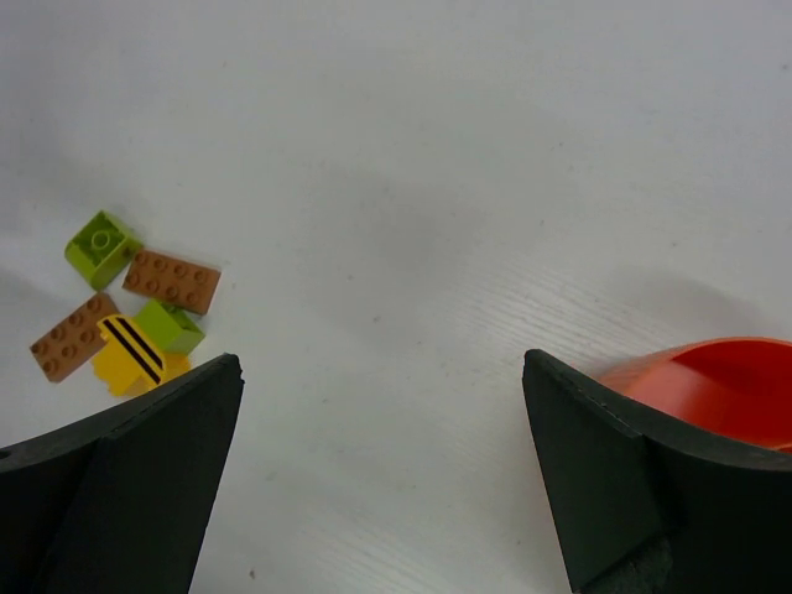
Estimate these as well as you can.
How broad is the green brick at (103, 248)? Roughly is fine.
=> approx. 2 inches
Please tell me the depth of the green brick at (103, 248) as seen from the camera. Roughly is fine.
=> approx. 13 inches
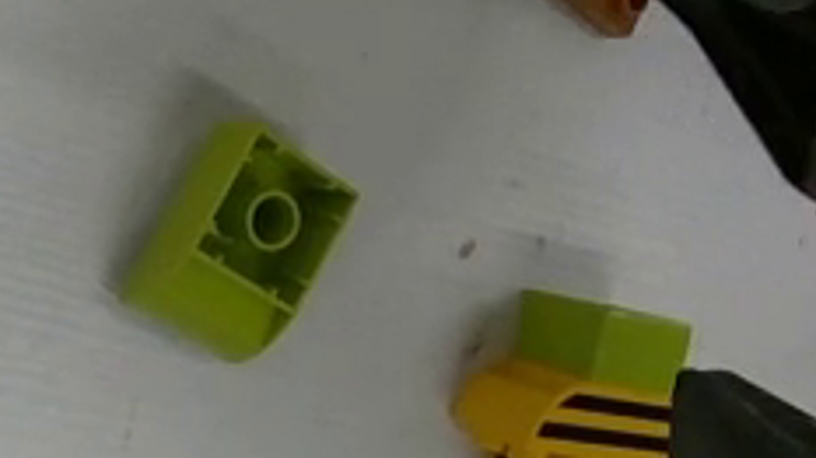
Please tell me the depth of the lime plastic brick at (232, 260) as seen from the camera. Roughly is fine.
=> approx. 12 inches
